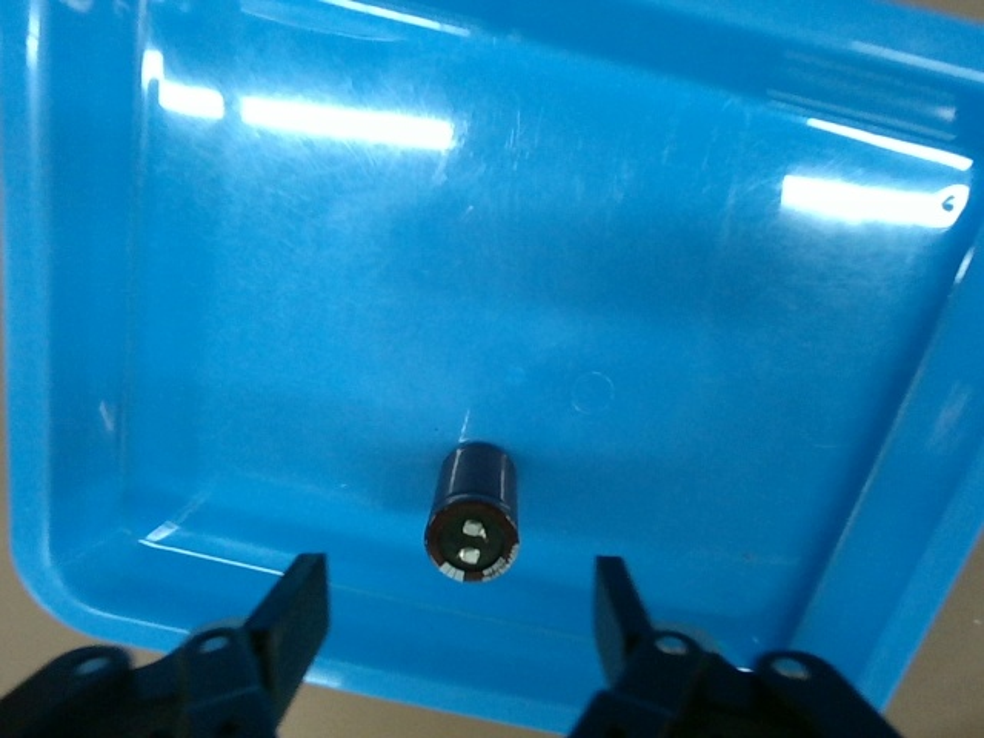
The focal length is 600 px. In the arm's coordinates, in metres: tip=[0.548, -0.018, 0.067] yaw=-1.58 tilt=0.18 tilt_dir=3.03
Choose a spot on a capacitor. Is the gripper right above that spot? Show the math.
Capacitor: pixel (472, 514)
Where the gripper would land: (466, 544)
Error right in the picture ≈ 0.002 m
Error up in the picture ≈ 0.010 m
Picture right, in the arm's axes = (cos(yaw), sin(yaw)) = (cos(-1.58), sin(-1.58)) = (-0.009, -1.000)
Picture up, in the arm's axes = (-sin(yaw), cos(yaw)) = (1.000, -0.009)
Move = error right × picture right + error up × picture up = 0.002 × (-0.009, -1.000) + 0.010 × (1.000, -0.009) = (0.010, -0.002) m
Goal = tip + move = (0.548, -0.018) + (0.010, -0.002) = (0.558, -0.020) m
Length of the move = √(0.010² + (-0.002)²) = 0.010 m
Lined up (within 0.02 m)? 0.010 < 0.02, so yes
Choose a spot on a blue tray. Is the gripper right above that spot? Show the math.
Blue tray: pixel (91, 308)
Where the gripper would land: (466, 544)
Error right in the picture ≈ -0.128 m
Error up in the picture ≈ 0.075 m
Picture right, in the arm's axes = (cos(yaw), sin(yaw)) = (cos(-1.58), sin(-1.58)) = (-0.009, -1.000)
Picture up, in the arm's axes = (-sin(yaw), cos(yaw)) = (1.000, -0.009)
Move = error right × picture right + error up × picture up = -0.128 × (-0.009, -1.000) + 0.075 × (1.000, -0.009) = (0.076, 0.127) m
Goal = tip + move = (0.548, -0.018) + (0.076, 0.127) = (0.624, 0.109) m
Length of the move = √(0.076² + 0.127²) = 0.148 m
Lined up (within 0.02 m)? 0.148 ≥ 0.02, so no
